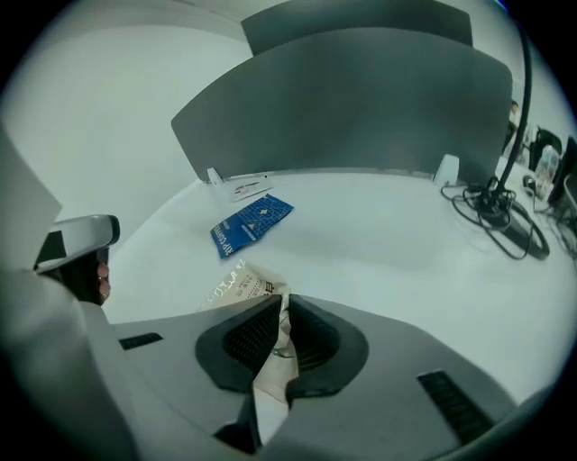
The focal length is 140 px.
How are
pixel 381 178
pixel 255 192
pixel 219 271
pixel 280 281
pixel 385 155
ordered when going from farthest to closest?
pixel 255 192 → pixel 381 178 → pixel 385 155 → pixel 219 271 → pixel 280 281

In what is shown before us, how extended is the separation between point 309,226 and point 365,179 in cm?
15.1

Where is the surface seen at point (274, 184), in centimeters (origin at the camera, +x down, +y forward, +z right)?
(-9.4, 28.6, -2.8)

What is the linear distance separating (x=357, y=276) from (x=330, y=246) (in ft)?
0.140

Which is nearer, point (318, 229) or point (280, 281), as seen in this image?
point (280, 281)

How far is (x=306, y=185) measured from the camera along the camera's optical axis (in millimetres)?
249

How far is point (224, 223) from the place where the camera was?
0.676 ft

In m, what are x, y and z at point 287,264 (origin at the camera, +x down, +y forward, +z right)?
(0.038, 0.136, 0.000)

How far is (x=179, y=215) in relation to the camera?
31.9 centimetres

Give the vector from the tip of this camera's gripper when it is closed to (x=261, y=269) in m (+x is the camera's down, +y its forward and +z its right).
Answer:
(-0.009, 0.031, -0.020)

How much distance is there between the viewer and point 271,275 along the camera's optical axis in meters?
0.131

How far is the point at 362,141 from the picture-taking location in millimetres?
192

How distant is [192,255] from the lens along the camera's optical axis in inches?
7.29

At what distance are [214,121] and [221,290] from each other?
359mm

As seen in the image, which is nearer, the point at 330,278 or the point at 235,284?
the point at 330,278

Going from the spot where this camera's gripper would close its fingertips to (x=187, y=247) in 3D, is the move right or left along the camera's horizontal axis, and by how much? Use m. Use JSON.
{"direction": "left", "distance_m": 0.165}

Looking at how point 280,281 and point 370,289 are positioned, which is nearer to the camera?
point 370,289

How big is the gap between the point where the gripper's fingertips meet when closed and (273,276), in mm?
27

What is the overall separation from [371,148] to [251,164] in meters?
0.268

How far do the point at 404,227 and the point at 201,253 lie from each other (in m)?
0.274

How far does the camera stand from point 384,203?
16.6cm

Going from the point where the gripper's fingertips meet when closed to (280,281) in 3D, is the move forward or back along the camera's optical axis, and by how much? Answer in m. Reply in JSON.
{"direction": "forward", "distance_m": 0.021}

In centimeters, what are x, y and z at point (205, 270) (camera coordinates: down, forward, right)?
(5.6, 15.7, -10.7)

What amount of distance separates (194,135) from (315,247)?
17.23 inches

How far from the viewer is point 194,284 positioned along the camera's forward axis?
0.475ft

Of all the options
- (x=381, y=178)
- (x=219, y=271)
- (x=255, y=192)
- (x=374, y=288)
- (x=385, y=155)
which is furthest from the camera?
(x=255, y=192)

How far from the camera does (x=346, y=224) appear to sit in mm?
156
